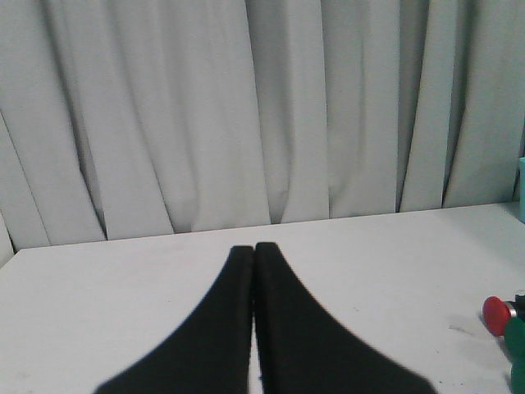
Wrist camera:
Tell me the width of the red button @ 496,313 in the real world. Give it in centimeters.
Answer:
Approximately 2.8 centimeters.
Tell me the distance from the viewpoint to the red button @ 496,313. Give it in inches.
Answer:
Approximately 15.6 inches.
